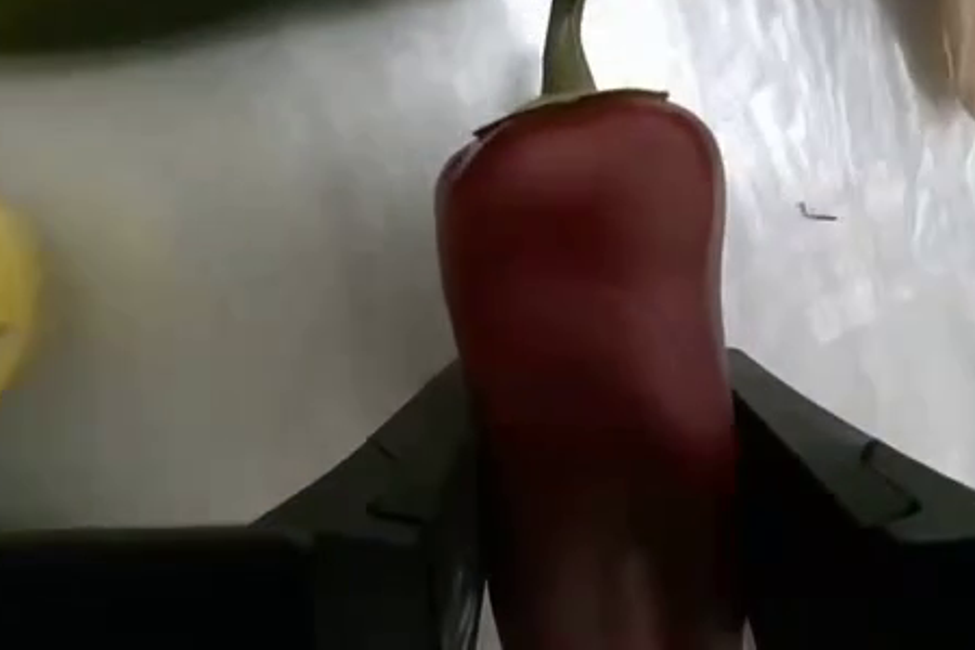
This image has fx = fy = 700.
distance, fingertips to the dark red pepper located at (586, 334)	3.9 centimeters.
